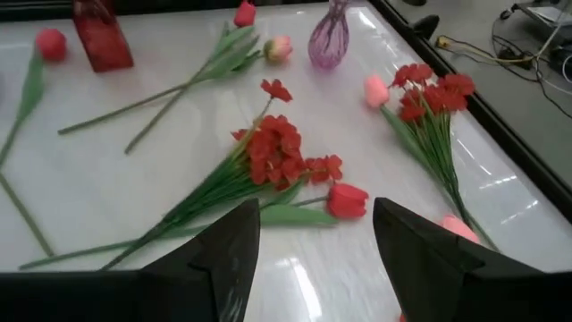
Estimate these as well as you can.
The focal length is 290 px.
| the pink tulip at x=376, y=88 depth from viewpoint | 41.5cm |
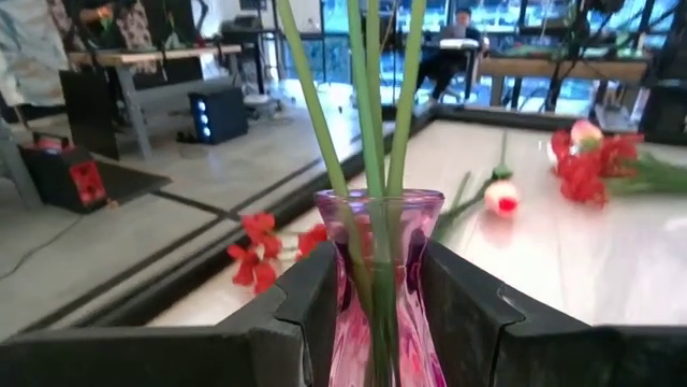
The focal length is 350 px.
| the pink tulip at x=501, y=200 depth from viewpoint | 32.3cm |
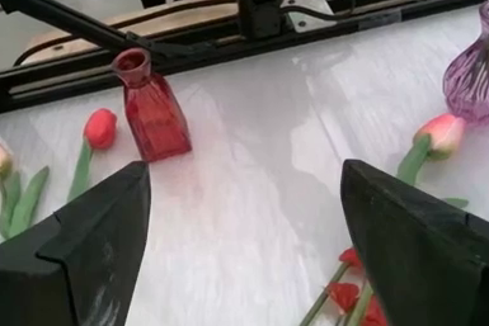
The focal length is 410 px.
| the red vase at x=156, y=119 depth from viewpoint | 39.3cm |
